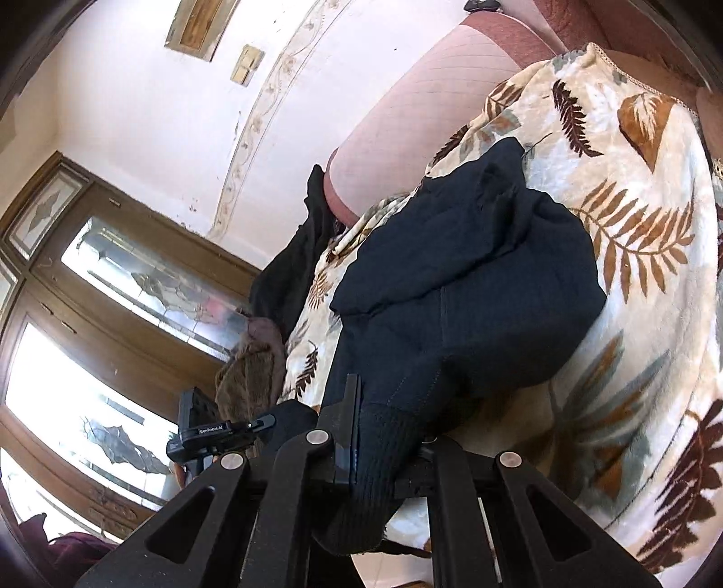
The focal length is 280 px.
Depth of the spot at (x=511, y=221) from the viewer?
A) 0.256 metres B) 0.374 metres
A
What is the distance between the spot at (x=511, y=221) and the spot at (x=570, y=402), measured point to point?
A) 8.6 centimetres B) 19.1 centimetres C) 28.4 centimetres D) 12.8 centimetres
B
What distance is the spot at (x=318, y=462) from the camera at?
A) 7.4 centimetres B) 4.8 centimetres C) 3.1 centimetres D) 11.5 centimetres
A
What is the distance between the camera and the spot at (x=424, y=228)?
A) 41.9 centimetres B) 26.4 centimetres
A
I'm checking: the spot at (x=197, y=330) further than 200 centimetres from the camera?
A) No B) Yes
A
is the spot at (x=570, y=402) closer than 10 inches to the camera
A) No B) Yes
B
